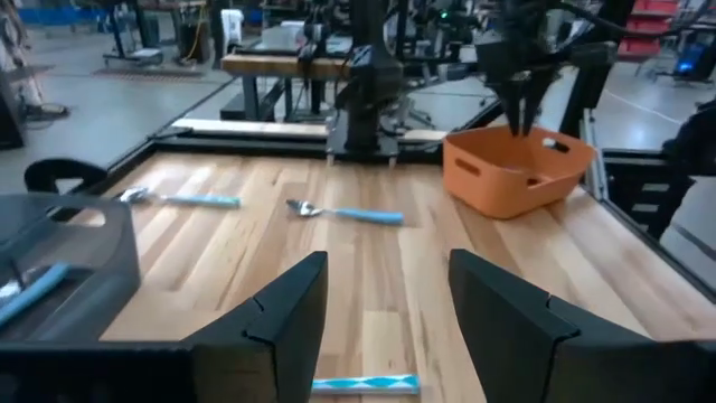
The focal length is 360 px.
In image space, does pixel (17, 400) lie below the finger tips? yes
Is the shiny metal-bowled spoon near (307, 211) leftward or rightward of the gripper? left
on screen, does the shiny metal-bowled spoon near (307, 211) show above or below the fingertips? above
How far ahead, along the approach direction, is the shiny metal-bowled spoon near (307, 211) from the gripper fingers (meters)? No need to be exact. approx. 0.36 m
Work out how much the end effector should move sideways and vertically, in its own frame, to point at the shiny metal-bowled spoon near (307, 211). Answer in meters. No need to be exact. left by 0.08 m, then down by 0.12 m
